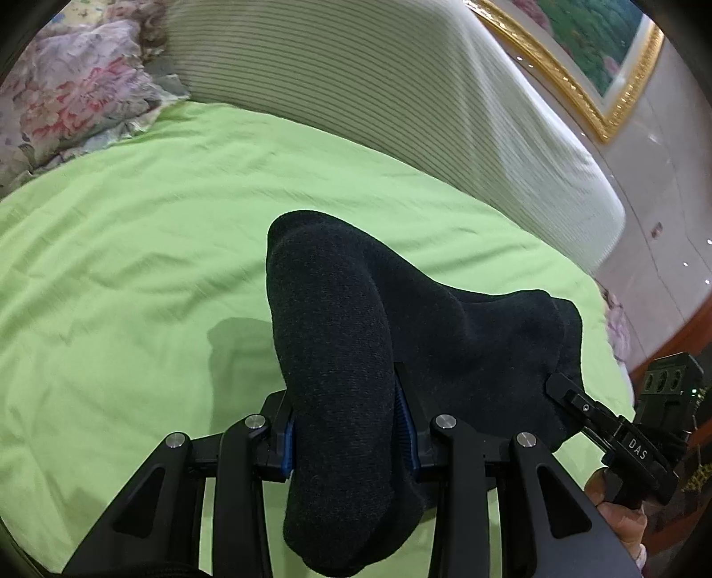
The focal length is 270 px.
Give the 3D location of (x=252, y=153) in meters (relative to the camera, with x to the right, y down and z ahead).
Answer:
(-0.130, -0.187, 0.304)

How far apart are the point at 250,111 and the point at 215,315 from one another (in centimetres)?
35.0

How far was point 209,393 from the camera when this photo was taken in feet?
0.54

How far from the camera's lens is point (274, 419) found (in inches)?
3.10

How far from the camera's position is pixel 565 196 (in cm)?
51.1

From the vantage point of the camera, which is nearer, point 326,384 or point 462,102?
point 326,384

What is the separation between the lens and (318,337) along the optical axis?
9.2cm

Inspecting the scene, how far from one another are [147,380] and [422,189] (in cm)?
44.5

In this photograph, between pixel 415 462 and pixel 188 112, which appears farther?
pixel 188 112

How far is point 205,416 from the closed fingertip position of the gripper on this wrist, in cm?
11.3

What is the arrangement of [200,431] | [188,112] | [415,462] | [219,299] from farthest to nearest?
[188,112] > [219,299] > [200,431] > [415,462]

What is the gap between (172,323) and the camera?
17.8cm

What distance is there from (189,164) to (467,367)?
35.1 cm

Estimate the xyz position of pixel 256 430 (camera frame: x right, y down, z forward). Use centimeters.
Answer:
(-2.8, 3.9, 7.1)

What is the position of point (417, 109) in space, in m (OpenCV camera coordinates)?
(0.106, -0.308, 0.361)

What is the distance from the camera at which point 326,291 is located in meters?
0.10

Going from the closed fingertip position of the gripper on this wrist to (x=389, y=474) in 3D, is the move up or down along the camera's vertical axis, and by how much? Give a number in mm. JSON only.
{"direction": "down", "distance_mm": 23}

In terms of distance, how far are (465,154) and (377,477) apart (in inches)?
20.49

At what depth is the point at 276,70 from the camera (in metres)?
0.30

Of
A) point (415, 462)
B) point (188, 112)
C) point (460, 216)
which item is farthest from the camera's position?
point (460, 216)

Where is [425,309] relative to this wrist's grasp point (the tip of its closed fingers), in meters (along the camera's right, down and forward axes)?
(0.040, -0.028, 0.013)

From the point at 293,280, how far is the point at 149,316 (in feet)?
0.49

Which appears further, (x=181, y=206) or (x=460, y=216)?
(x=460, y=216)

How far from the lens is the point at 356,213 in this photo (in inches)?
12.80

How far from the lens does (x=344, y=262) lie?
0.375 feet

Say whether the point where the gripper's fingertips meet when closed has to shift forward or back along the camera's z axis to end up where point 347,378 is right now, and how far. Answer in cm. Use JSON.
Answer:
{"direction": "back", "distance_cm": 4.6}

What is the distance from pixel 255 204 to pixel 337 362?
23.9 cm
